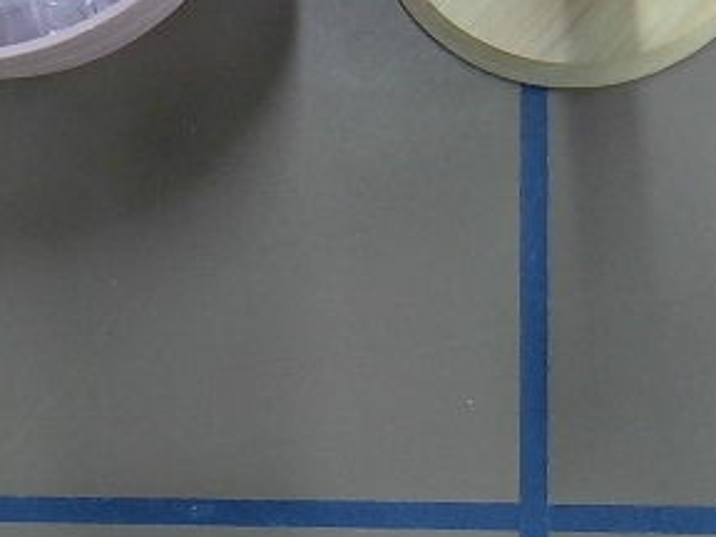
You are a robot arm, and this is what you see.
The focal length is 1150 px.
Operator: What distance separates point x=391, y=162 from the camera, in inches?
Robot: Roughly 17.2 inches.
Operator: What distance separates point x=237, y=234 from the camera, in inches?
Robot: Roughly 17.1 inches.
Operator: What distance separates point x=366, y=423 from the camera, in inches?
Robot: Roughly 16.6 inches.
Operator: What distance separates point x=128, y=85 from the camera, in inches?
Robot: Roughly 17.5 inches.
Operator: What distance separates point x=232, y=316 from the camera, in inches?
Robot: Roughly 16.9 inches.
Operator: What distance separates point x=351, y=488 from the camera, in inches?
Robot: Roughly 16.4 inches.
